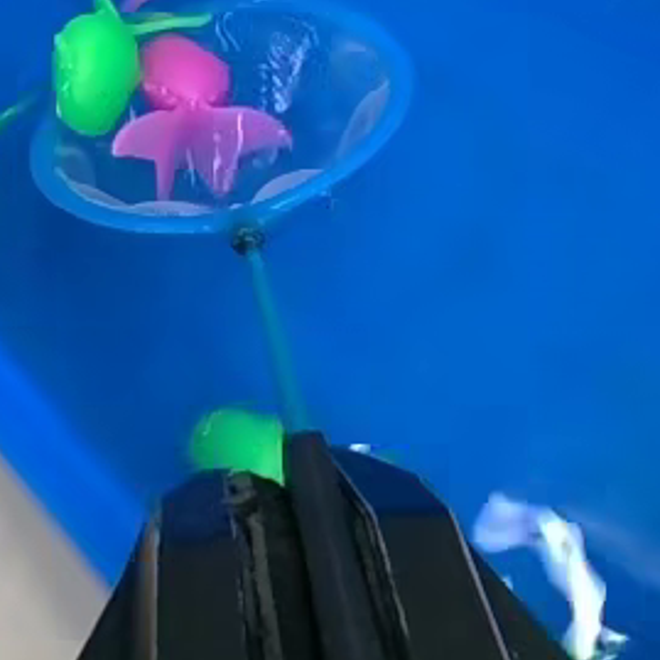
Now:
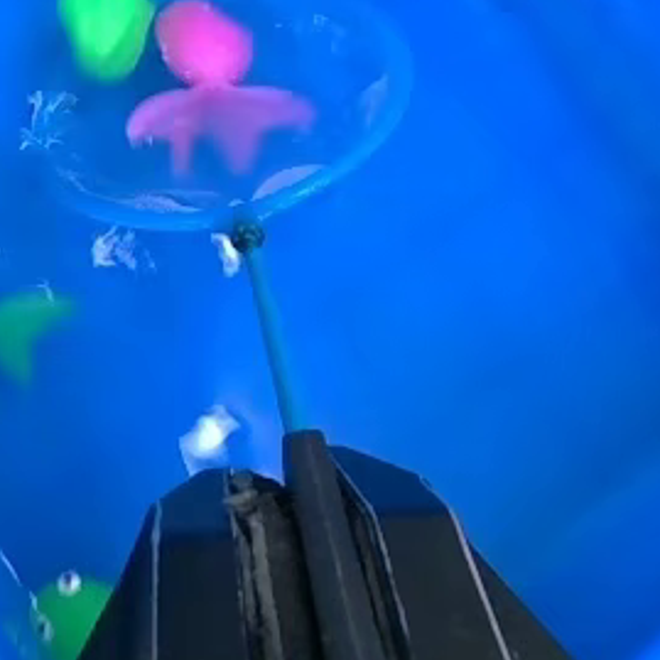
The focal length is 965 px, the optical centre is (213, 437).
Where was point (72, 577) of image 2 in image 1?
out of view
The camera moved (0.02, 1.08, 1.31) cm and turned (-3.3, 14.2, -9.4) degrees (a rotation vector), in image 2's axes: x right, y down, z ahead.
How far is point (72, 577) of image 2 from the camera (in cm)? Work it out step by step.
Match in image 1: out of view, so can't triangulate
Depth by eye ≈ 16.5 cm
